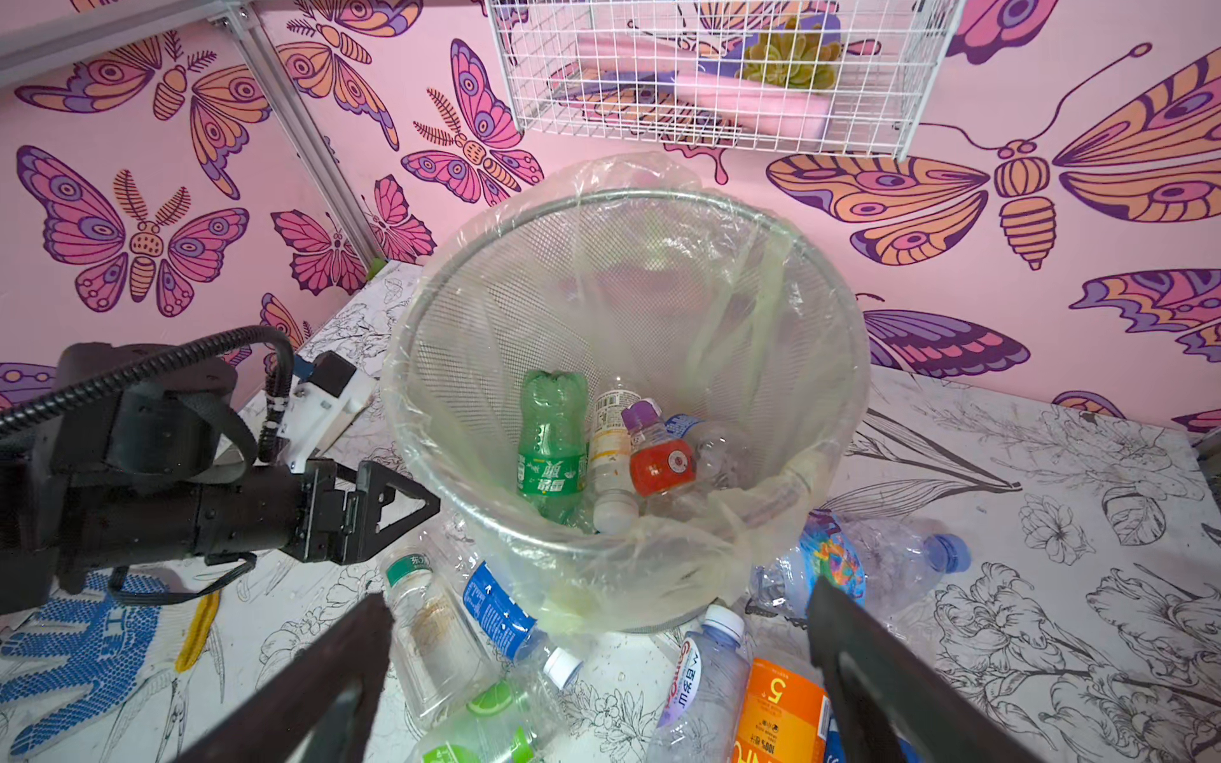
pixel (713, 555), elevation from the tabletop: 287 mm.
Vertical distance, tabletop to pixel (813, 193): 195 mm.
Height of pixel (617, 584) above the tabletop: 278 mm.
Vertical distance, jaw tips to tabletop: 349 mm.
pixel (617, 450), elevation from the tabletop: 117 mm.
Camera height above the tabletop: 454 mm.
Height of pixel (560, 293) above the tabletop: 217 mm.
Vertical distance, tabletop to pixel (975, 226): 183 mm.
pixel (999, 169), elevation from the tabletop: 234 mm.
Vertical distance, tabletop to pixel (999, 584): 0 mm.
